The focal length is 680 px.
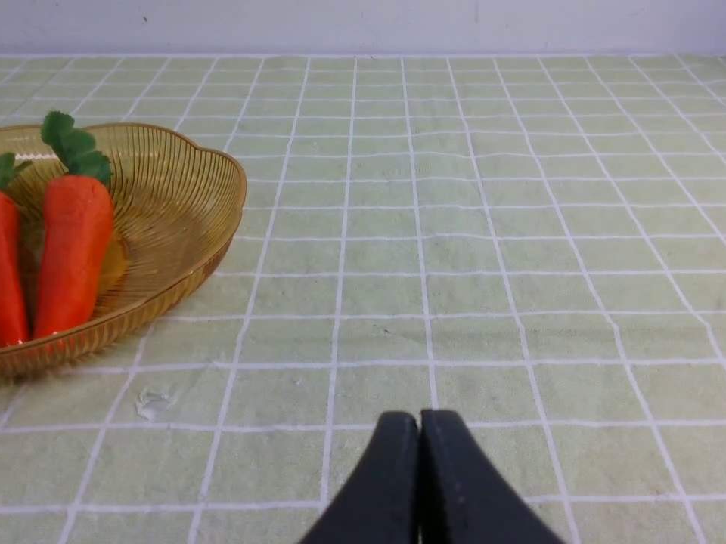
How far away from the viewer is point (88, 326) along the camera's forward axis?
1.013 feet

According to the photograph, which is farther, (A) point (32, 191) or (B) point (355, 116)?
(B) point (355, 116)

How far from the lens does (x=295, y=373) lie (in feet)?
1.10

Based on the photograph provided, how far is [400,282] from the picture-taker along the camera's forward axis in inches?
15.71

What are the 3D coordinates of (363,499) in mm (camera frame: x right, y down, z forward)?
(0, 28, 85)

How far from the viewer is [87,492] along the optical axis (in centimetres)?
28.1

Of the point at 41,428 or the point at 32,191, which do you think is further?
the point at 32,191

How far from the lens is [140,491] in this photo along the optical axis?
0.28 m

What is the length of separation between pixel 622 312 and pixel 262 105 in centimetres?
39.1

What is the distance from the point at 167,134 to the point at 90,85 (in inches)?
10.02

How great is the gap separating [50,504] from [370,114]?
1.411 ft

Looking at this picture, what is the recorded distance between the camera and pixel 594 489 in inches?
10.85

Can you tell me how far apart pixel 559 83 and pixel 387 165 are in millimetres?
250

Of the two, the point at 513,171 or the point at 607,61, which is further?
the point at 607,61

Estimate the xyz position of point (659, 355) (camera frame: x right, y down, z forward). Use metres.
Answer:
(0.151, 0.043, 0.343)

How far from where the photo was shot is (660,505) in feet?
0.88

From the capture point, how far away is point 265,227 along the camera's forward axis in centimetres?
45.6
